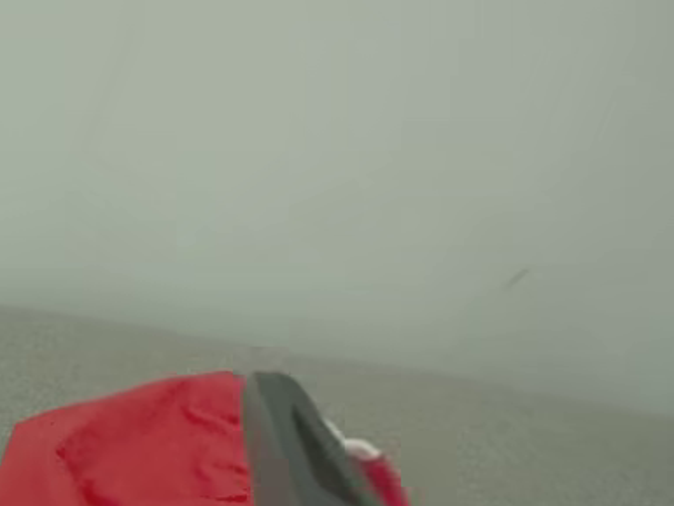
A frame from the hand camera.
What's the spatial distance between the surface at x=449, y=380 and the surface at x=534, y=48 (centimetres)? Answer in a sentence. The 3D distance between the surface at x=449, y=380 and the surface at x=534, y=48 comes to 17.9 cm.
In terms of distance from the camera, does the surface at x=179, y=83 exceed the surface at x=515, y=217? no
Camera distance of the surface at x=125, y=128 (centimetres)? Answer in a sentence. The surface at x=125, y=128 lies at roughly 48.0 cm from the camera.
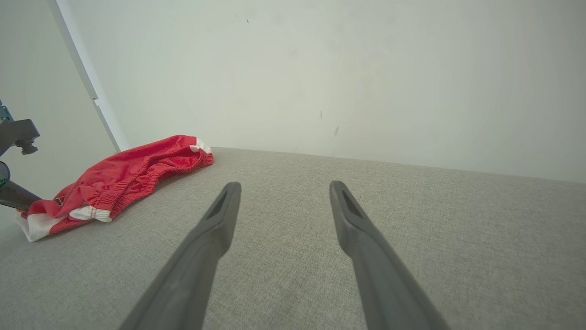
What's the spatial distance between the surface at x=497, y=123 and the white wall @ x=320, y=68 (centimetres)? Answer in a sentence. The 3D distance between the surface at x=497, y=123 and the white wall @ x=320, y=68 comes to 29.1 cm.
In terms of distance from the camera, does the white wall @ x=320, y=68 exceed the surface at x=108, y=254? yes
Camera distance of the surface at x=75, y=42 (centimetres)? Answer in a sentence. The surface at x=75, y=42 lies at roughly 84.9 cm from the camera.
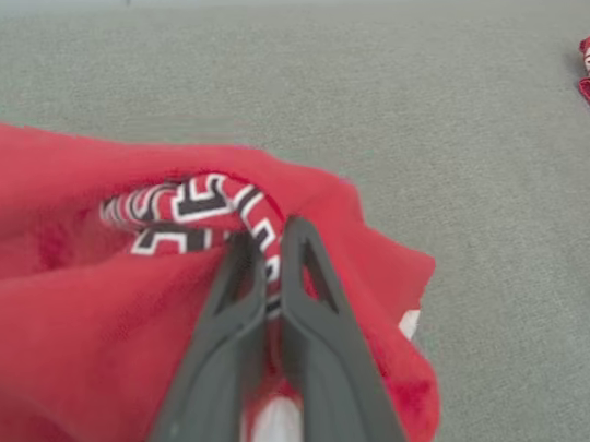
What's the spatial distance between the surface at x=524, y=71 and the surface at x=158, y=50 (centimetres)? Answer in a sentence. The 3D distance between the surface at x=524, y=71 and the surface at x=158, y=50 comes to 32.7 cm.
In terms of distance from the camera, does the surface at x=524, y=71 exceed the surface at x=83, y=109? yes
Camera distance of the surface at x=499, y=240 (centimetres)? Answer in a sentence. The surface at x=499, y=240 lies at roughly 37.9 cm from the camera.
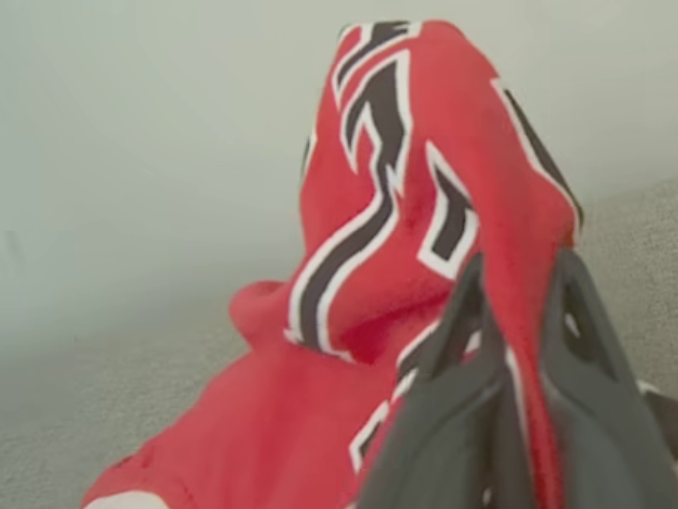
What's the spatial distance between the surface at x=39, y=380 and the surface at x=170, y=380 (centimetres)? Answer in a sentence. The 3D distance between the surface at x=39, y=380 and the surface at x=170, y=380 comes to 7.6 cm.
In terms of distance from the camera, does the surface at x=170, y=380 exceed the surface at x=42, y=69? no
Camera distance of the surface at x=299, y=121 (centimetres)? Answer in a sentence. The surface at x=299, y=121 lies at roughly 41.9 cm from the camera.
